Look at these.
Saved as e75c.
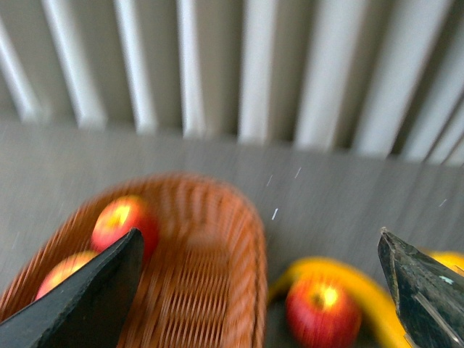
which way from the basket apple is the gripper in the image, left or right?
left

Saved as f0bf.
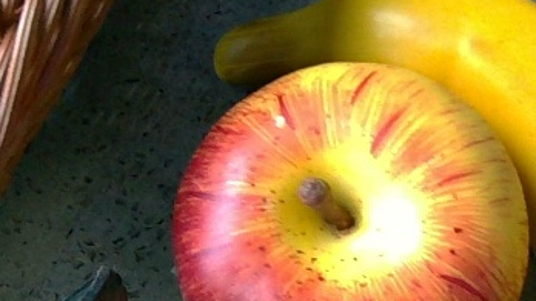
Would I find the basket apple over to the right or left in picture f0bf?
right

